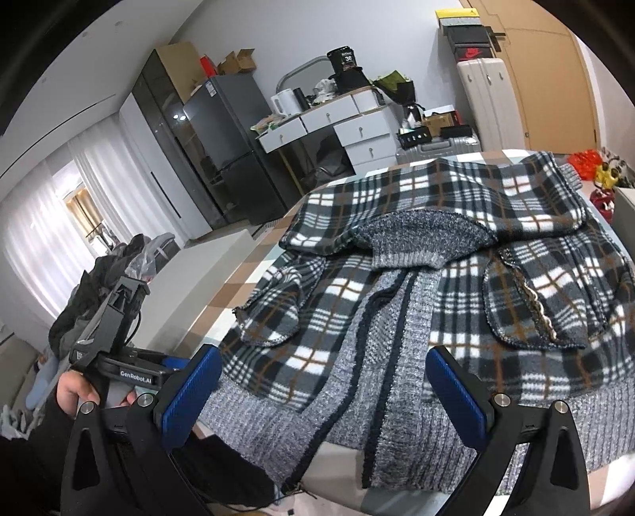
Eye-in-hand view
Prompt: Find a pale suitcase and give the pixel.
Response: (491,99)

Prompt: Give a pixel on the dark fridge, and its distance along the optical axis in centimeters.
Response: (229,147), 175.7 centimetres

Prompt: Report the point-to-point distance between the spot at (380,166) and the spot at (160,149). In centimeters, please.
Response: 243.2

